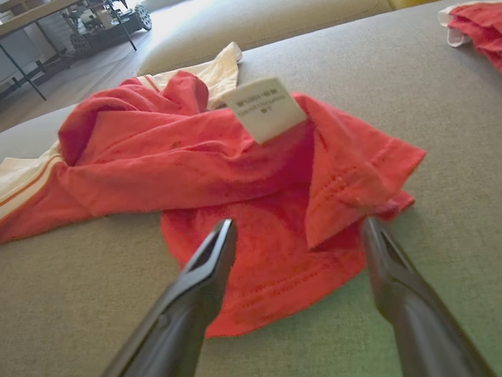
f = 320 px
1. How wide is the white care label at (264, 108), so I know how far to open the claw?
~2.5 centimeters
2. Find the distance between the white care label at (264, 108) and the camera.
~13.9 centimeters
